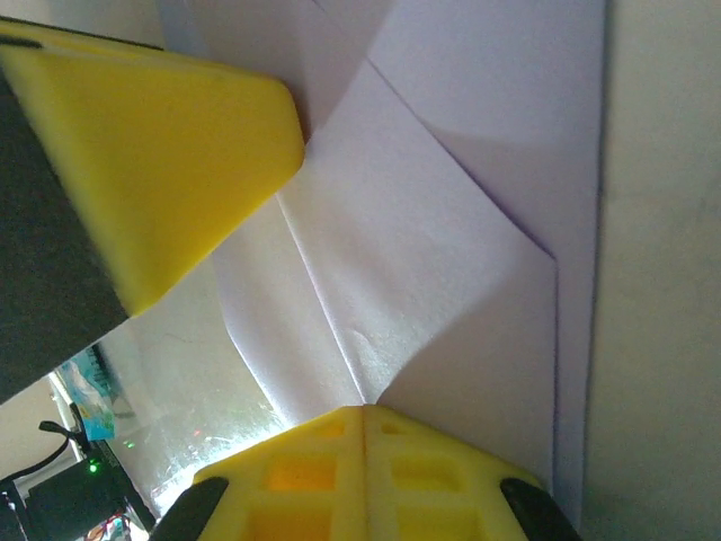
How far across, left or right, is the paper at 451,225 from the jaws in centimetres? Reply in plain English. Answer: Roughly 1.2 cm right for the paper at 451,225.
